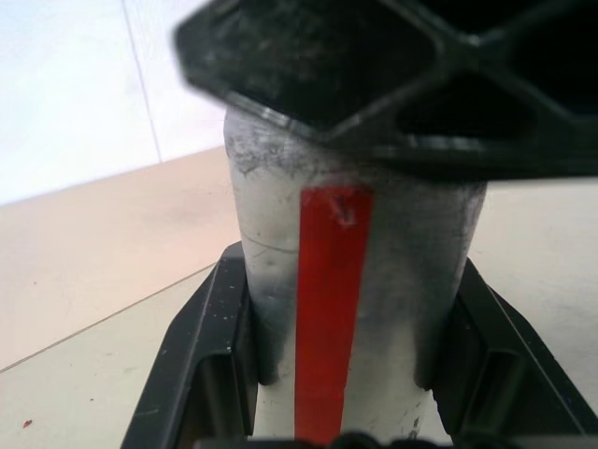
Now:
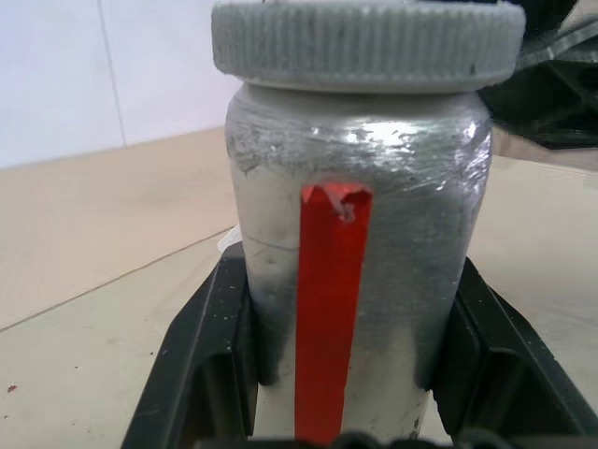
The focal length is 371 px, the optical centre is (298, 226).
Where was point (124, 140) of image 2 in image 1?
[160, 156]
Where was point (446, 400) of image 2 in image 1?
on the gripper
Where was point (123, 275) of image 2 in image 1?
[145, 298]
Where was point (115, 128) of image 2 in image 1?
[148, 146]
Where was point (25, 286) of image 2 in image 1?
[53, 311]
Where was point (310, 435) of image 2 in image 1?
on the gripper
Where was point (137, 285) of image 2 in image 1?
[158, 310]
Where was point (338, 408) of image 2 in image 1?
on the gripper
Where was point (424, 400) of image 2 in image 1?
on the gripper
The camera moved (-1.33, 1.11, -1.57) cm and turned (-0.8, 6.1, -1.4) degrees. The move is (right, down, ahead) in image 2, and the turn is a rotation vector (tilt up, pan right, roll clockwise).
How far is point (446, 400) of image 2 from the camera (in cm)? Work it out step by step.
In image 1: it moves with the camera, so can't triangulate
Estimated depth ~ 7.0 cm
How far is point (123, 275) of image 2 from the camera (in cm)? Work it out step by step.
In image 1: (145, 298)
Lens distortion: small
Without the rotation = (145, 298) rotated by (0.8, -6.1, 1.4) degrees = (95, 292)
Shift in x = 95 - 123 = -28 px
Pixels from centre = 95 - 298 = -203 px
Depth = (focal length * move right - pixels from centre * move ahead) / shift = (371 * (-1.33) - (-203) * (-1.57)) / (-28) = (-493.43 - 318.71) / (-28) = -812.14 / (-28) = 29.0 cm
